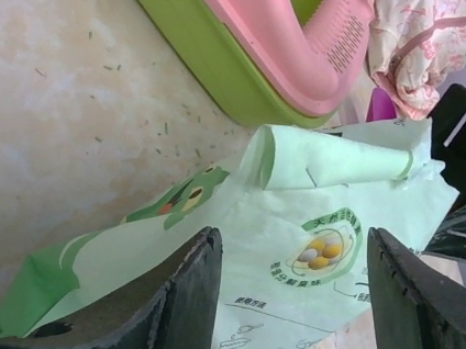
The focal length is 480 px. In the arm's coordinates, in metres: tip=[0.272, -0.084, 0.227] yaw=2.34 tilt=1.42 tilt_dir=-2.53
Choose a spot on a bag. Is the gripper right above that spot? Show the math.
Bag: at (293, 199)
Going straight down, the gripper lands at: (22, 324)
Error right in the image ≈ 0.019 m
Error up in the image ≈ 0.025 m
Image right, in the arm's axes = (cos(yaw), sin(yaw)) = (cos(2.34), sin(2.34)) = (-0.696, 0.718)
Image up, in the arm's axes = (-sin(yaw), cos(yaw)) = (-0.718, -0.696)
Move = error right × image right + error up × image up = 0.019 × (-0.696, 0.718) + 0.025 × (-0.718, -0.696) = (-0.031, -0.004) m
Target = tip + move = (0.272, -0.084) + (-0.031, -0.004) = (0.241, -0.088) m
Length of the move = √((-0.031)² + (-0.004)²) = 0.031 m
Lined up (within 0.02 m)? 0.031 ≥ 0.02, so no
